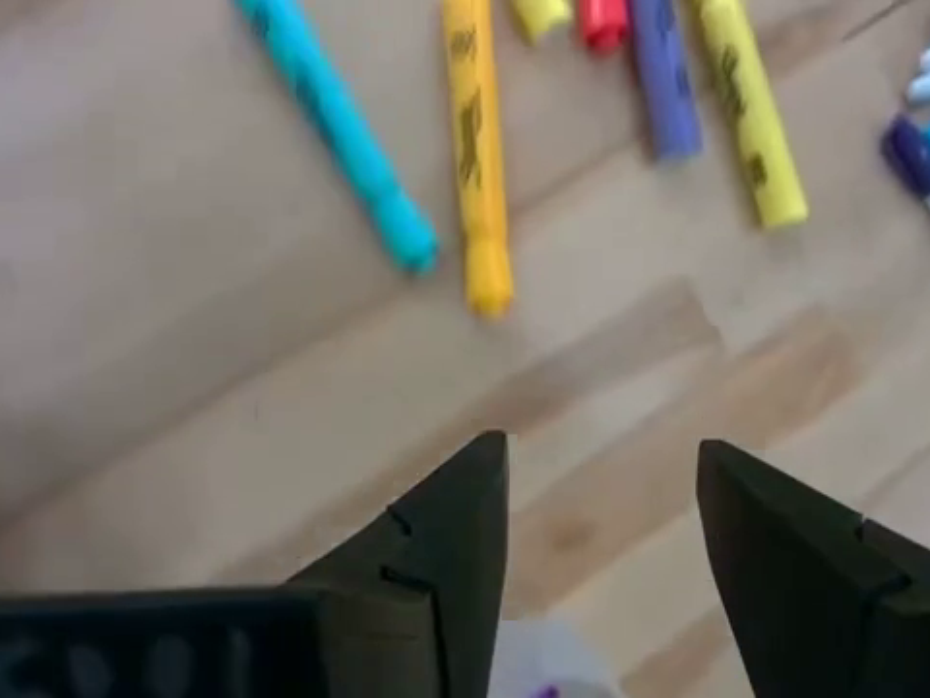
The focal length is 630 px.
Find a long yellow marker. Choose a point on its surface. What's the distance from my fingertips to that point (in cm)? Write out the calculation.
Where the fingertips would meet: pixel (611, 465), depth ≈ 11.0 cm
Long yellow marker: pixel (475, 150), depth ≈ 22.5 cm
Forward = object depth - fingertip depth = 22.5 - 11.0 = 11.5 cm
Right of the fingertips ≈ -3.8 cm
Down from the fingertips ≈ -9.3 cm
Total distance = √(forward² + right² + down²) = √(11.5² + (-3.8)² + (-9.3)²) = 15.3 cm
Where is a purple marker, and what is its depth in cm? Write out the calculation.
Location: (665, 82)
Opposite edges: (639, 83), (689, 74)
Size in the image = √((689 - 639)² + (83 - 74)²) = 51 px
True size ≈ 1.9 cm
Distance = focal length × true size / size in the image = 630 × 1.9 / 51 = 23.5 cm
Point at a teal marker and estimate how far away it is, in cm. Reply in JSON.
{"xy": [341, 132], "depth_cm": 22.3}
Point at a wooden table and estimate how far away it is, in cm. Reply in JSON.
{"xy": [183, 369], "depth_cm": 22.5}
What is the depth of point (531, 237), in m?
0.246
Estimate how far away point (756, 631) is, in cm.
8.5
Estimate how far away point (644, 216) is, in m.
0.254
